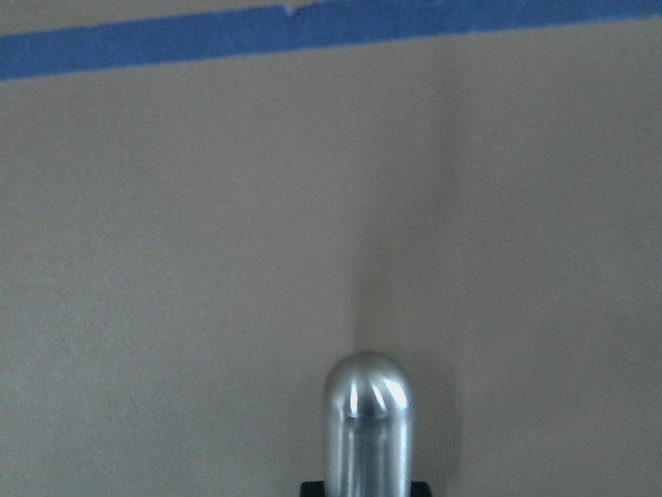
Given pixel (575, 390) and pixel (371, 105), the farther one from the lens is pixel (575, 390).
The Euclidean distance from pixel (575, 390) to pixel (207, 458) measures 0.120 m.
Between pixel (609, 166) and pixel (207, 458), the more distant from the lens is pixel (207, 458).
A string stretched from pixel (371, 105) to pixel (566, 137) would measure 0.049 m.
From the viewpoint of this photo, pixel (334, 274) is 0.135 m away.
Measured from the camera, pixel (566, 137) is 0.119 m away.
